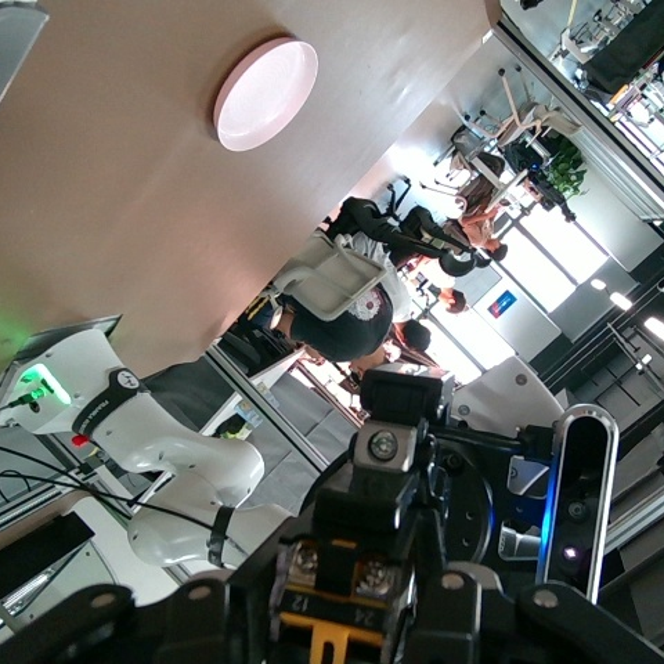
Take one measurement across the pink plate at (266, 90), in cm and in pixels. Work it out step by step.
Physical span ≈ 17.9 cm
Edge pixels: (222, 142), (305, 42)
Span in the image = sqrt((305 - 222)^2 + (142 - 42)^2) = 130 px
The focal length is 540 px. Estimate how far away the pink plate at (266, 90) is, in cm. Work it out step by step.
Depth = focal length * physical span / span in the image = 540 * 17.9 / 130 = 74.4 cm
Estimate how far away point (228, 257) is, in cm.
115.8
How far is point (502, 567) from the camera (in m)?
0.246
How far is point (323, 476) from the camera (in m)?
0.160
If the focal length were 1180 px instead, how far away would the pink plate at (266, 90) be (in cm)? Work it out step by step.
Depth = focal length * physical span / span in the image = 1180 * 17.9 / 130 = 162.5 cm
